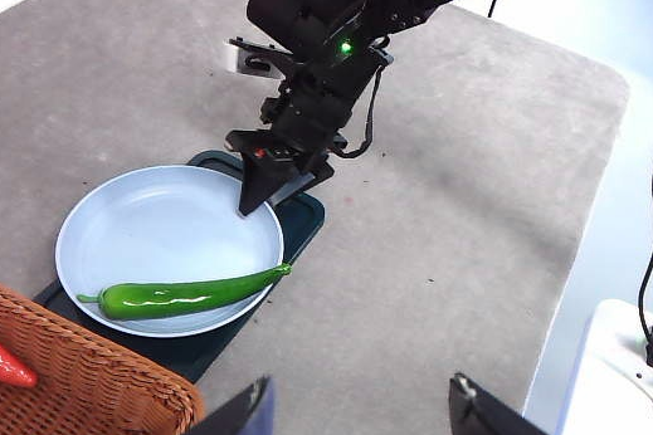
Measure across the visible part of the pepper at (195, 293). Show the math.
Real span: about 14.8 cm
Edge pixels: (100, 306), (272, 284)
Span in pixels = sqrt((272 - 100)^2 + (306 - 284)^2) = 173 px
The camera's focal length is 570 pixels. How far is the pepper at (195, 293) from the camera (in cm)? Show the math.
Distance from the camera = focal length * real span / span in pixels = 570 * 14.8 / 173 = 48.8 cm
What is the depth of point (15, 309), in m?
0.44
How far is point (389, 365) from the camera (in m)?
0.52
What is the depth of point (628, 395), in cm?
53.1
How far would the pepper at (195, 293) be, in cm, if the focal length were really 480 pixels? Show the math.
Distance from the camera = focal length * real span / span in pixels = 480 * 14.8 / 173 = 41.1 cm
